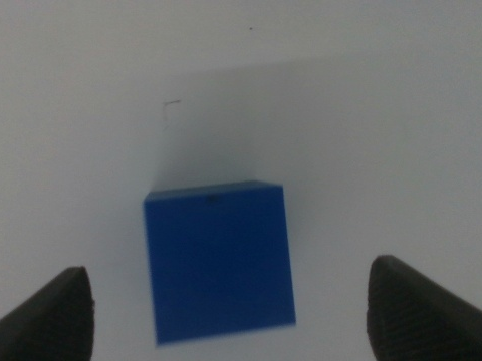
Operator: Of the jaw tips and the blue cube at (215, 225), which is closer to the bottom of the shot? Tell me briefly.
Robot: The jaw tips are closer to the bottom edge than the blue cube at (215, 225).
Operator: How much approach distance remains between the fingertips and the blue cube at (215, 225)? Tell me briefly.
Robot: Roughly 4.9 cm.
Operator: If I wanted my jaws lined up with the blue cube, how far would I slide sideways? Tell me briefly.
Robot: 0.5 cm to the left, more or less.
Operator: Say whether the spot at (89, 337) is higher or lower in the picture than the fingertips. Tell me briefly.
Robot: In the picture, the spot at (89, 337) appears lower than the fingertips.
